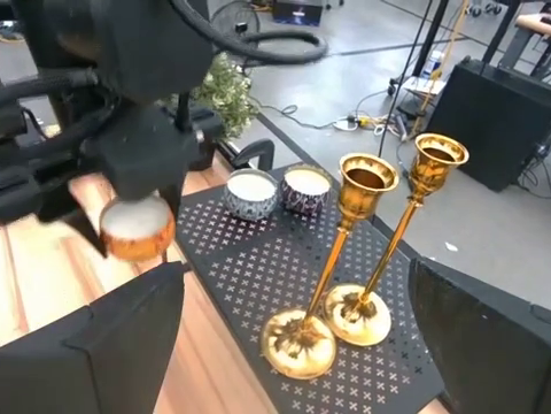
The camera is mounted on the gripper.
> Depth estimate for the spot at pixel (467, 192), please. (Unit: meters) Round it. Just the number.
2.2
> Depth estimate for the spot at pixel (385, 386), please. (Unit: meters) Round it. Just the number.
0.3
> Depth estimate for the spot at pixel (392, 77), please. (Unit: meters) Round it. Just the number.
3.4
> Depth estimate for the spot at pixel (17, 67), please. (Unit: meters) Round it. Just the number.
2.6
> Depth estimate for the spot at pixel (237, 24), please. (Unit: meters) Round it. Just the number.
2.6
> Depth estimate for the spot at pixel (48, 285), please. (Unit: meters) Round it. Just the number.
0.5
